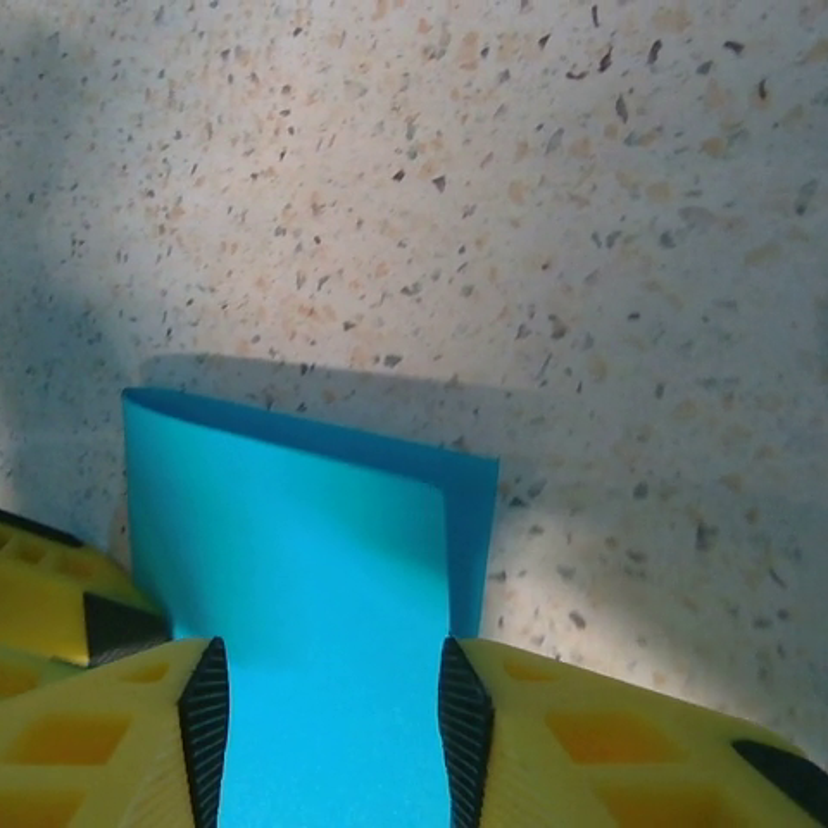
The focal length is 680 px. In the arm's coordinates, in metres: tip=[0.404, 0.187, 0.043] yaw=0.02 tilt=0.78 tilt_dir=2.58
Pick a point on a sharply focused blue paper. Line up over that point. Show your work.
Sharply focused blue paper: at (314, 544)
Where the gripper would land: (439, 615)
Offset right in the image ≈ -0.026 m
Offset up in the image ≈ 0.009 m
Image right, in the arm's axes = (cos(yaw), sin(yaw)) = (cos(0.02), sin(0.02)) = (1.000, 0.020)
Image up, in the arm's axes = (-sin(yaw), cos(yaw)) = (-0.020, 1.000)
Move = offset right × image right + offset up × image up = -0.026 × (1.000, 0.020) + 0.009 × (-0.020, 1.000) = (-0.026, 0.008) m
New position = tip + move = (0.404, 0.187) + (-0.026, 0.008) = (0.378, 0.195) m
Length of the move = √((-0.026)² + 0.008²) = 0.027 m
Lined up before moving (within 0.02 m)? 0.027 ≥ 0.02, so no
